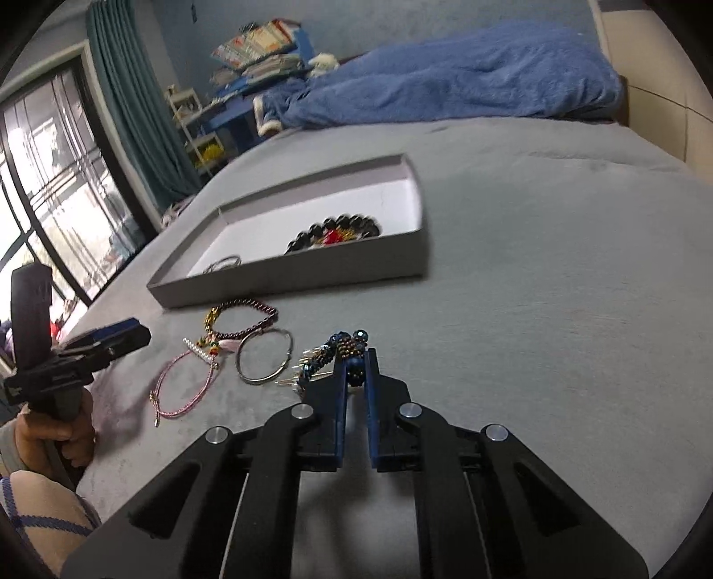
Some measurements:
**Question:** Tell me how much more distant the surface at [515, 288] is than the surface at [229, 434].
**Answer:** about 9.7 cm

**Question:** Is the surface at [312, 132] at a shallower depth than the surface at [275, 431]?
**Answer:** no

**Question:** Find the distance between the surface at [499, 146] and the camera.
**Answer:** about 37.8 cm

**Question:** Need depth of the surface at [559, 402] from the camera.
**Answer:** about 9.8 cm

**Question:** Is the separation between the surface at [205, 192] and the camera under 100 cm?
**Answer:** yes

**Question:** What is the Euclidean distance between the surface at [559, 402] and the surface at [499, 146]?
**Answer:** about 44.2 cm

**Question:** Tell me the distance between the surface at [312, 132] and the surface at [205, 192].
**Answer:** about 51.0 cm

